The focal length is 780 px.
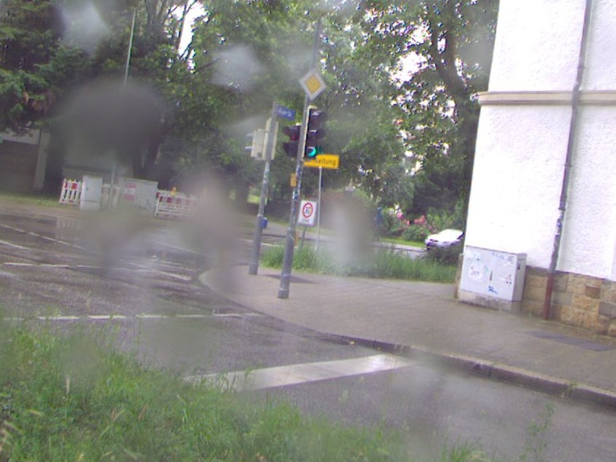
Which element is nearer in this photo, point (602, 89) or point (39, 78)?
point (602, 89)

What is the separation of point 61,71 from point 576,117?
78.3ft

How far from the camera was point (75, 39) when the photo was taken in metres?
32.8

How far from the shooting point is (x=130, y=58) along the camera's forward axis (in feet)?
106

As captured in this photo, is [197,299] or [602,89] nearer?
[197,299]

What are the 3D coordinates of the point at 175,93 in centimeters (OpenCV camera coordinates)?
(-574, -570, 3317)

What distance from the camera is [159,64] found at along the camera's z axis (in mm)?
34796

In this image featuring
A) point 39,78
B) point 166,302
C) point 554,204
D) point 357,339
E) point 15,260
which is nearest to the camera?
point 357,339

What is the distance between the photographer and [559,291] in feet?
44.4

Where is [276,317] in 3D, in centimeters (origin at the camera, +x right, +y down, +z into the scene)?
(-47, 120, 1137)

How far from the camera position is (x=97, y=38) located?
35635mm

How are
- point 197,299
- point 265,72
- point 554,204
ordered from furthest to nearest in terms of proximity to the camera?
point 265,72, point 554,204, point 197,299

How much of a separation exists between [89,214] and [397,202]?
3586 cm

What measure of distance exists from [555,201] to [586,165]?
2.66 ft

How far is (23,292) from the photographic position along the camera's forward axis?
31.1ft

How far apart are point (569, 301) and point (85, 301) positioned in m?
8.12

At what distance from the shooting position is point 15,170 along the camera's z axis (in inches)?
1877

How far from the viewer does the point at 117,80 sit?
3349 cm

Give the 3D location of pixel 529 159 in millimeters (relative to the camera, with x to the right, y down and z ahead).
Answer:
(4031, -1264, 14193)

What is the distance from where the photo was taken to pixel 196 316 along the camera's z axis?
1013 cm

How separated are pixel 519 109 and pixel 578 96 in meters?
1.24

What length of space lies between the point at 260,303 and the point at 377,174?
59116 millimetres

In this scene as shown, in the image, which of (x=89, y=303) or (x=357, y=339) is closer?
(x=89, y=303)
